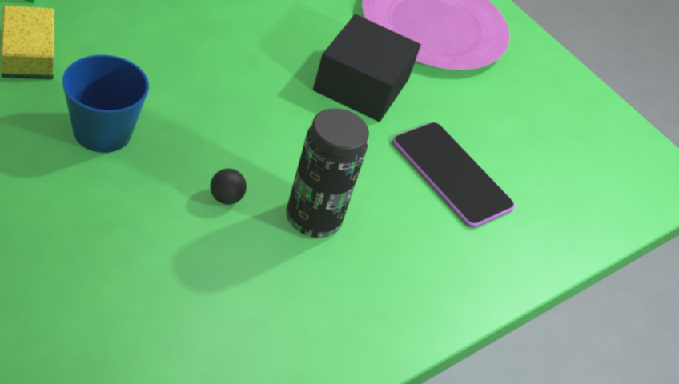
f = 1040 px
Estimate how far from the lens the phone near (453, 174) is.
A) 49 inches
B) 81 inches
A) 49 inches
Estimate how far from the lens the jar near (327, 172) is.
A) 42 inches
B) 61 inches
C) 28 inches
A) 42 inches
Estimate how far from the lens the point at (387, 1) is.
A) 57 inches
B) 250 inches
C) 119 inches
A) 57 inches
